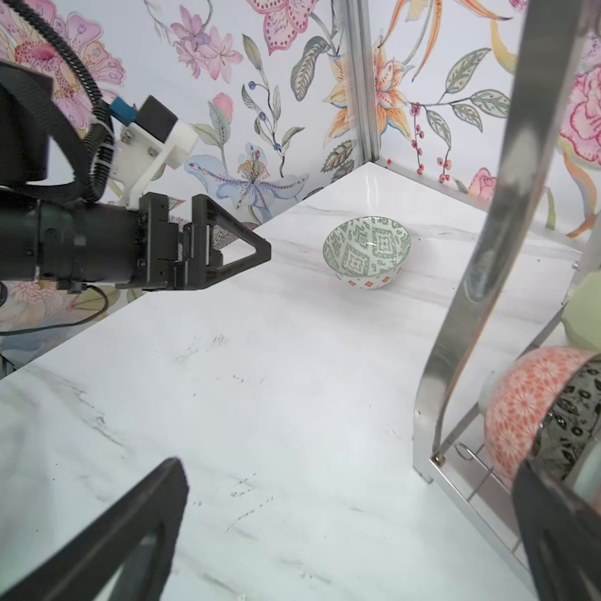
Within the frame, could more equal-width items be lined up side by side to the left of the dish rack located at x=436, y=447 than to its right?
yes

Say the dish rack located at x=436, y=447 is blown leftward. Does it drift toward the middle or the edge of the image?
the middle

